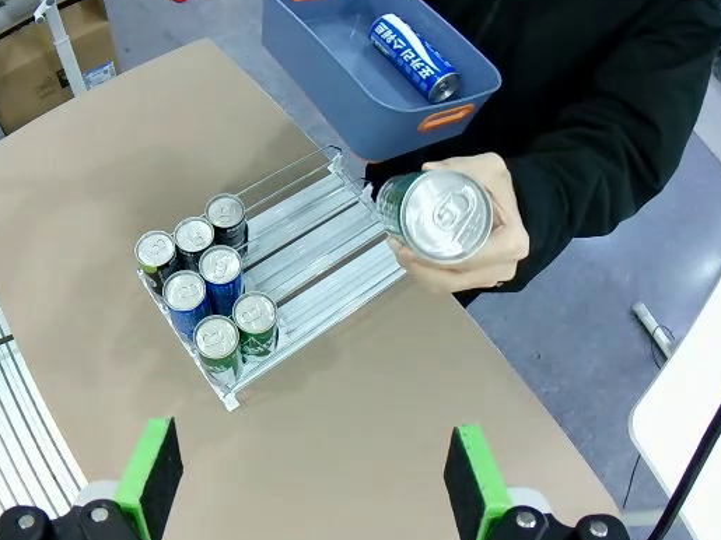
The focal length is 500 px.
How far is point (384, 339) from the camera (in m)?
0.720
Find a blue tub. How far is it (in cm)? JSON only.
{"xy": [347, 93], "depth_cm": 51.1}
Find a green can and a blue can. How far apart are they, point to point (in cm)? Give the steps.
Green can: at (254, 309), depth ≈ 57.7 cm
Blue can: at (409, 51), depth ≈ 58.0 cm
Difference in the image plane ≈ 37.9 cm
Depth difference = 58.0 - 57.7 = 0.3 cm
Straight-line distance = √(difference in the image plane² + depth difference²) = √(37.9² + 0.3²) = 37.9 cm
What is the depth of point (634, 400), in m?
1.662
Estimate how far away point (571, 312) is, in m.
1.789
